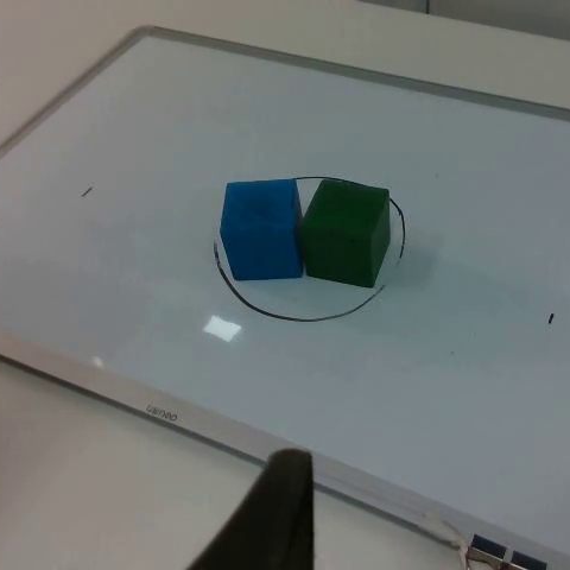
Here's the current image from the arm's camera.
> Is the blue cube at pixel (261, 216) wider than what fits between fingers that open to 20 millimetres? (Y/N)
Y.
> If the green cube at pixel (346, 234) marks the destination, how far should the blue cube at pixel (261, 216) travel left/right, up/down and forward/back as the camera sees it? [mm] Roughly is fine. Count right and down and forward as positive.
55, 13, -15
